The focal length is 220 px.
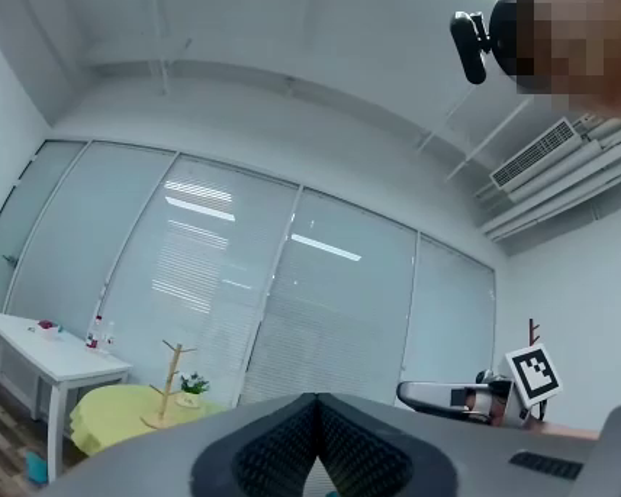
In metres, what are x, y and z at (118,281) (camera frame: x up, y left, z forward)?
(-0.179, 1.326, 1.220)

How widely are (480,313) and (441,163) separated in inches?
70.38

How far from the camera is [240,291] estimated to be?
1380 mm

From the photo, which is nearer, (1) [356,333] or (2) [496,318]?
(1) [356,333]

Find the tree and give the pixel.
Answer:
(171, 383)

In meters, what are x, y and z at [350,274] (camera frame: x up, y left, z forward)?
(-0.188, -0.294, 1.585)

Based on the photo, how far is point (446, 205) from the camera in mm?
2132

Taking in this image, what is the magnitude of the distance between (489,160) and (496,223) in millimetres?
714

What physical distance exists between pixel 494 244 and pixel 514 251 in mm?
316

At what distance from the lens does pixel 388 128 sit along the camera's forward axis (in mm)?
2348

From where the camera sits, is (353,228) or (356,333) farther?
(353,228)

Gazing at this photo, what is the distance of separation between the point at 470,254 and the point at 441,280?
1.839ft

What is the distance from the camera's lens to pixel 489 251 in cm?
207.2

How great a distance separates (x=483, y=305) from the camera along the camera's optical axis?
5.853ft

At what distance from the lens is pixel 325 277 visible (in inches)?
60.53

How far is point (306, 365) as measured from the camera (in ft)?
4.166

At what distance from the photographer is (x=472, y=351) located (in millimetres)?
1561

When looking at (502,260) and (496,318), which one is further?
(502,260)
